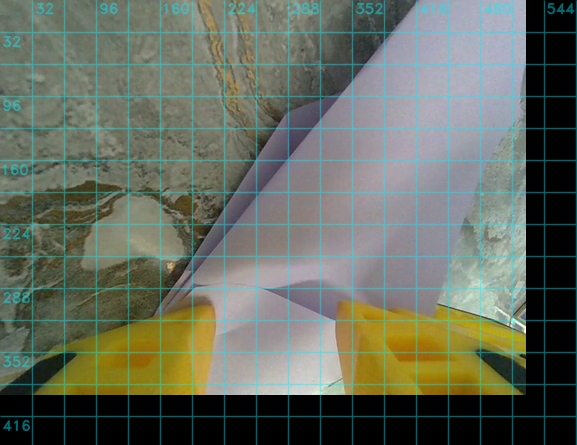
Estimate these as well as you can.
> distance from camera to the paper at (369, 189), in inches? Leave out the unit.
3.7
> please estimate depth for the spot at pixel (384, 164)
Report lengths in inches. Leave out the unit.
3.6
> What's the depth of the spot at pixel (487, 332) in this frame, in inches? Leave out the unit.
4.6
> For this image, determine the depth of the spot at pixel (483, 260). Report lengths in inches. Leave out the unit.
8.1
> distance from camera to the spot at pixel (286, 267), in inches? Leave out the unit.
3.7
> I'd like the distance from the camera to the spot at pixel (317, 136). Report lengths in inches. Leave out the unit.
3.1
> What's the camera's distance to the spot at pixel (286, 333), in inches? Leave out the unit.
4.5
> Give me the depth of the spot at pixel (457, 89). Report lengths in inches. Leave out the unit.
3.7
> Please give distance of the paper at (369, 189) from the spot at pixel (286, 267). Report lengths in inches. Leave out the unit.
1.3
